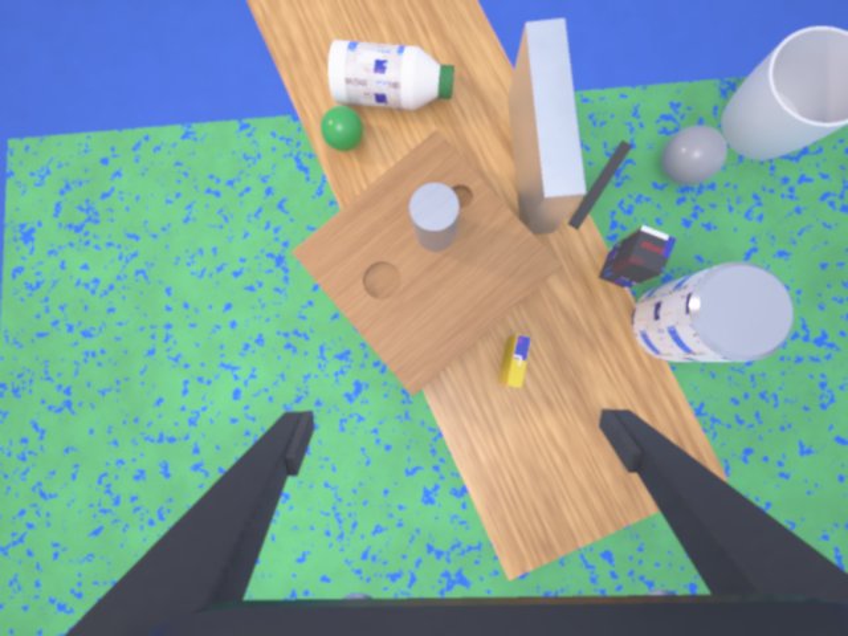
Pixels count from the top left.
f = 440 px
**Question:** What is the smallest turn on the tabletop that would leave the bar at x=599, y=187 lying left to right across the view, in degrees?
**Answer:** About 56 degrees

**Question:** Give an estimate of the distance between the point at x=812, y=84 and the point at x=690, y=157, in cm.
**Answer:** About 15.2 centimetres

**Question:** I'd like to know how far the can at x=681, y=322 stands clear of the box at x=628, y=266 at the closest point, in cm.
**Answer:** About 1.5 centimetres

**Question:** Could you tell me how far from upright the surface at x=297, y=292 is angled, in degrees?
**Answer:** About 90 degrees

